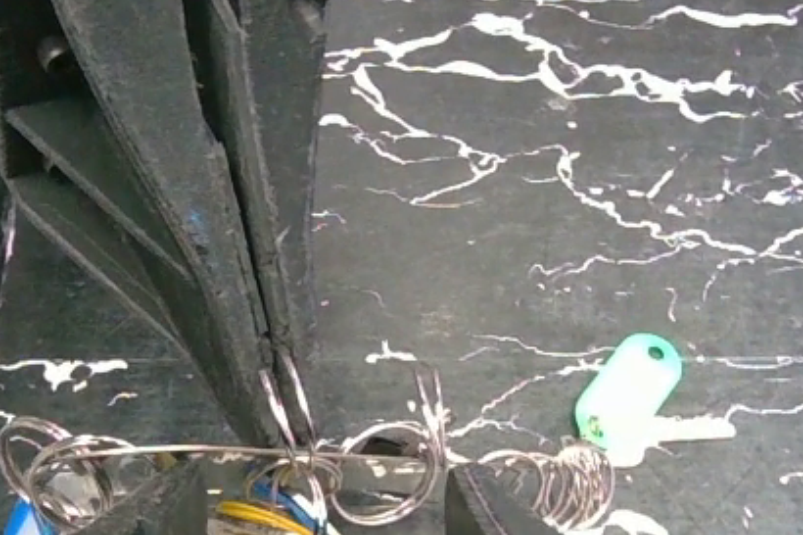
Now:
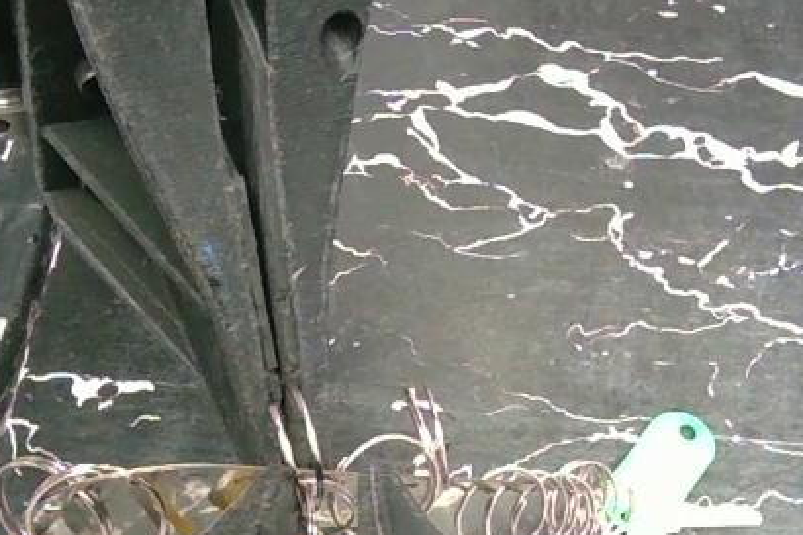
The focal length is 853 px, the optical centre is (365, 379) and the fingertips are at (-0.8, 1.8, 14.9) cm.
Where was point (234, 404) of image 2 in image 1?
[225, 372]
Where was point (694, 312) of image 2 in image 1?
[648, 242]
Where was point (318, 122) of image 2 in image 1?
[291, 84]
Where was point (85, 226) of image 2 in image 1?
[51, 209]
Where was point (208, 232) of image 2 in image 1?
[193, 200]
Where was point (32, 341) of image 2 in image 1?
out of view
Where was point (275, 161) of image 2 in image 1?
[253, 126]
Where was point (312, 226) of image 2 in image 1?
[292, 188]
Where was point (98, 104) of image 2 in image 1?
[66, 82]
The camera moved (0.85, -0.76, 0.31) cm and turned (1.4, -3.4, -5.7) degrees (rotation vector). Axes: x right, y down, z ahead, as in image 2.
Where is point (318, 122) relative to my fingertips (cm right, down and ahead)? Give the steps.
In image 1: (291, 84)
Lens distortion: small
Without the rotation = (291, 84) rotated by (-1.4, 3.4, 5.7) degrees = (370, 104)
Disparity in x = 370 - 318 = 52 px
Pixels from centre = 370 - 365 = 5 px
Depth = (focal length * move right - pixels from centre * move ahead) / disparity = (853 * 0.85 - 5 * 0.31) / 52 = (725.05 - 1.55) / 52 = 723.5 / 52 = 13.9 cm
Right of the camera = (x - centre x) * depth / focal length = (318 - 365) * 13.9 / 853 = -0.8 cm
Down from the camera = (y - centre y) * depth / focal length = (122 - 379) * 13.9 / 853 = -4.2 cm
Offset = (right, down, depth) - fingertips = (-0.8, -4.2, 13.9) - (-0.8, 1.8, 14.9) = (0.0, -6.0, -1.0) cm
Between the fingers? no
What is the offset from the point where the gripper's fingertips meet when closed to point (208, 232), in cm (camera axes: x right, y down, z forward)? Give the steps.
In image 1: (193, 200)
Lens distortion: small
Without the rotation = (193, 200) rotated by (-1.4, 3.4, 5.7) degrees = (263, 210)
Disparity in x = 263 - 208 = 55 px
Pixels from centre = 263 - 365 = -102 px
Depth = (focal length * move right - pixels from centre * move ahead) / disparity = (853 * 0.85 - (-102) * 0.31) / 55 = (725.05 - (-31.62)) / 55 = 756.67 / 55 = 13.8 cm
Right of the camera = (x - centre x) * depth / focal length = (208 - 365) * 13.8 / 853 = -2.5 cm
Down from the camera = (y - centre y) * depth / focal length = (232 - 379) * 13.8 / 853 = -2.4 cm
Offset = (right, down, depth) - fingertips = (-2.5, -2.4, 13.8) - (-0.8, 1.8, 14.9) = (-1.7, -4.2, -1.1) cm
Between the fingers? no
